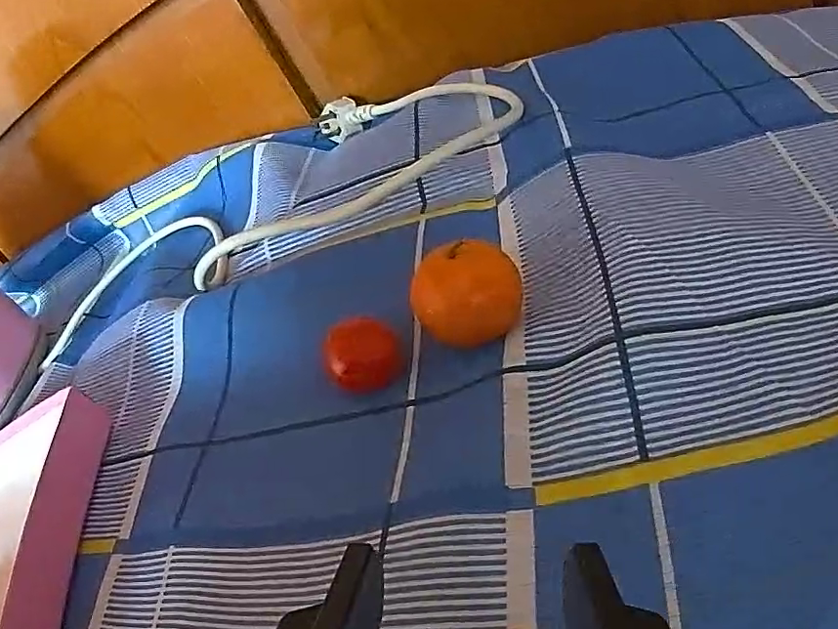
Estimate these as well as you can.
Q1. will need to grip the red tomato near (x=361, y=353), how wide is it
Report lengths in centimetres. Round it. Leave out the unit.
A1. 3

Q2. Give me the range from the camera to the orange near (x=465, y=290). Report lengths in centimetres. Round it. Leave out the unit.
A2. 20

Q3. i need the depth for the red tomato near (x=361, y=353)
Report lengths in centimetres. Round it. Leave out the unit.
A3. 21

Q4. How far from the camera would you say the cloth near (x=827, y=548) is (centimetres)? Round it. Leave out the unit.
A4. 13

